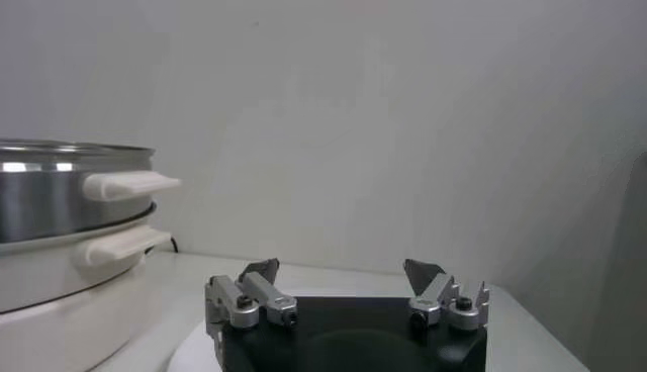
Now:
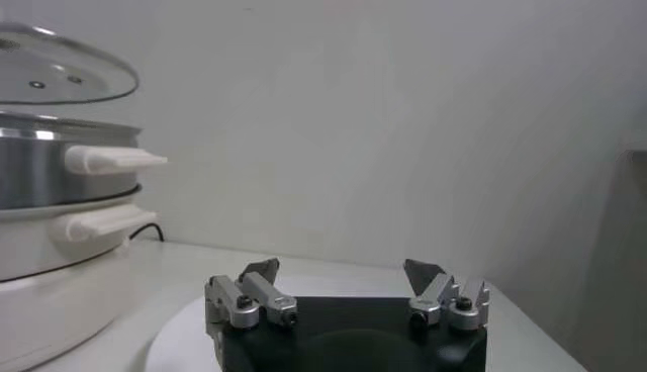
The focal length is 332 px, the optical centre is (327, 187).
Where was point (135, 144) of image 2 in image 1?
[149, 165]
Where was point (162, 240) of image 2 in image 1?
[176, 251]
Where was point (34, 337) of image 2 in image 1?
[59, 357]
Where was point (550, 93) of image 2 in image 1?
[559, 97]
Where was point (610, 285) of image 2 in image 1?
[627, 290]
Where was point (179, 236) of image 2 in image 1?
[193, 247]
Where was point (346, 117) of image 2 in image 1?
[353, 127]
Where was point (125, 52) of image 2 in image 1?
[137, 69]
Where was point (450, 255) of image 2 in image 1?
[461, 261]
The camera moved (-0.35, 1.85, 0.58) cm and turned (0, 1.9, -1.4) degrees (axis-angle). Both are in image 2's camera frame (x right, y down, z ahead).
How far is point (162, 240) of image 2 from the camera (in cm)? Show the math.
Match in image 1: (176, 251)
Lens distortion: small
Corrected for the turn = (176, 251) rotated by (0, -1.9, 1.4) degrees = (161, 248)
Disparity in y = 248 - 240 = 8 px, too small to triangulate
Estimated depth ≈ 66.3 cm
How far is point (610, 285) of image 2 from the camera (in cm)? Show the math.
Match in image 1: (627, 290)
Lens distortion: small
Corrected for the turn = (627, 290) rotated by (0, -1.9, 1.4) degrees = (605, 294)
Disparity in y = 294 - 285 = 9 px, too small to triangulate
Estimated depth ≈ 59.4 cm
